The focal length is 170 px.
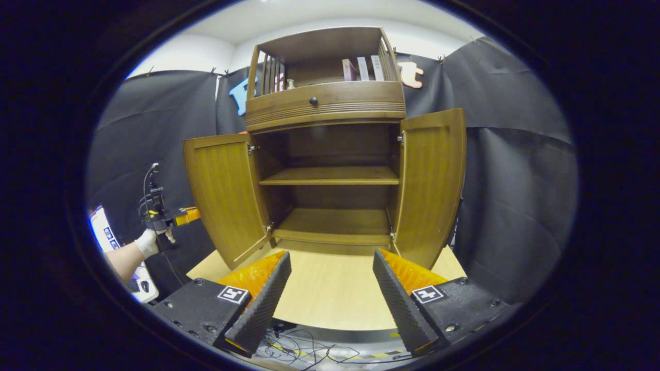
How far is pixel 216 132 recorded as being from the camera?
2.943ft

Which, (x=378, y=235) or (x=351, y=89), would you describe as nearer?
(x=351, y=89)

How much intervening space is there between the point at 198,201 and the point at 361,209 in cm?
80.7

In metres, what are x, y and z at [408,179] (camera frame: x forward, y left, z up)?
(0.454, -0.230, 0.034)

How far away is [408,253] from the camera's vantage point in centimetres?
43.0

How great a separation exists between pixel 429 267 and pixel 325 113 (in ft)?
1.823

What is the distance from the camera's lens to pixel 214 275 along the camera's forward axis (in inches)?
19.05

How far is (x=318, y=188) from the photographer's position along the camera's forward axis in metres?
0.944

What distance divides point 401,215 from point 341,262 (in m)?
0.326

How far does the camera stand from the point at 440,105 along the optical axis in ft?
2.713

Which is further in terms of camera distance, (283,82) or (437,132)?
(283,82)

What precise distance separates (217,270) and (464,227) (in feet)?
4.881

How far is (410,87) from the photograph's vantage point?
0.822 meters

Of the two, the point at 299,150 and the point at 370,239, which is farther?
the point at 299,150

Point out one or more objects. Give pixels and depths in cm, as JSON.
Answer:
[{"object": "worktop", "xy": [330, 304], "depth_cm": 40.2}, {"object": "shoe cabinet", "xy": [325, 103], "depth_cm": 45.1}]

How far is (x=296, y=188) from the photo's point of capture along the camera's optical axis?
0.958 meters

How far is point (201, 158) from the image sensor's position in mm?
353

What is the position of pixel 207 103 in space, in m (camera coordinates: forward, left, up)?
(0.784, 0.922, 0.724)
